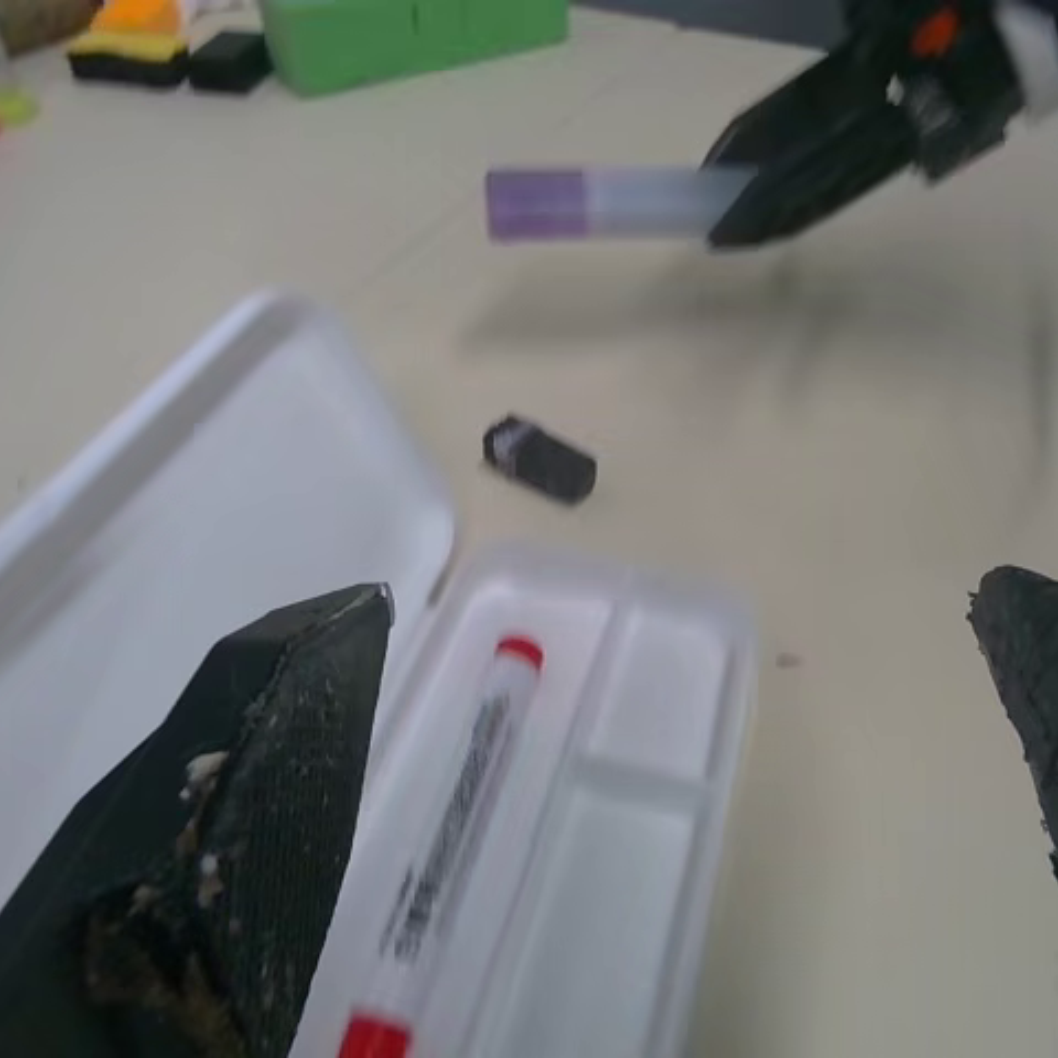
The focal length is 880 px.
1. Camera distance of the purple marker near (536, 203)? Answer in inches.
11.2 in.
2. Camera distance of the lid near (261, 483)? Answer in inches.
8.0 in.
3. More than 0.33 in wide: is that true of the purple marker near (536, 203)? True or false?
True.
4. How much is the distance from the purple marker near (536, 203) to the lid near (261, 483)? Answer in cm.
13.8 cm.
